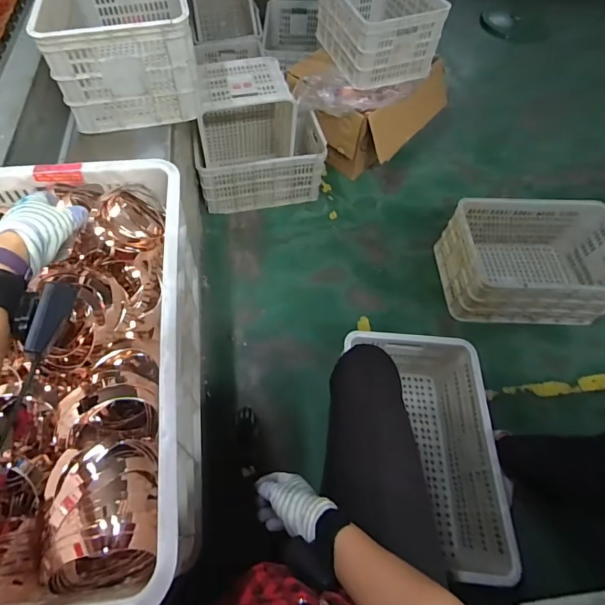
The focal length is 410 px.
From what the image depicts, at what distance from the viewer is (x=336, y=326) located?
1490mm

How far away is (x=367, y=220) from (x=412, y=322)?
1.563 ft

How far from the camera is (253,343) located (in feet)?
4.914

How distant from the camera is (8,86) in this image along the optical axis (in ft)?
2.686

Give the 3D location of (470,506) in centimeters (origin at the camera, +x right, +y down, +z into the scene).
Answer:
(43.1, 51.2, 126.0)

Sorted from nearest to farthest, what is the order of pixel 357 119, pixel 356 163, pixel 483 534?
pixel 483 534
pixel 357 119
pixel 356 163

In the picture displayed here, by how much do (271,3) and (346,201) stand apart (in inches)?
49.54

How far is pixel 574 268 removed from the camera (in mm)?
1678

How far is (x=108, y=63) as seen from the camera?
0.832 metres

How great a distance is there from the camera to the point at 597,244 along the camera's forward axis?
1.579 metres

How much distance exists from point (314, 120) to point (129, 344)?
139.2cm

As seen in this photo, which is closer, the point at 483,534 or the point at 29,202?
the point at 29,202

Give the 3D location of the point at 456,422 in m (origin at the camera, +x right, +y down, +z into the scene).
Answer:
(0.435, 0.324, 1.334)

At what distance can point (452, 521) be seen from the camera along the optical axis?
132.4cm

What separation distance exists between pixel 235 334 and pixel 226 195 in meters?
0.577

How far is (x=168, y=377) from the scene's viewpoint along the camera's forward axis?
0.456m

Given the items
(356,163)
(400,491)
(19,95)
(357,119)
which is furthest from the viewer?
(356,163)

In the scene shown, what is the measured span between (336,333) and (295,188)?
2.129ft

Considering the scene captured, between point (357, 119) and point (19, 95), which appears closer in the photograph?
point (19, 95)

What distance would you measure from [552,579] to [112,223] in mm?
1391

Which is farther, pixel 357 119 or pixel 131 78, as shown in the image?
pixel 357 119

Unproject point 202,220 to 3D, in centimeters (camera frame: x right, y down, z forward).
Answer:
(-43.4, -36.7, 168.9)

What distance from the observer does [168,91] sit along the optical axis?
0.930m
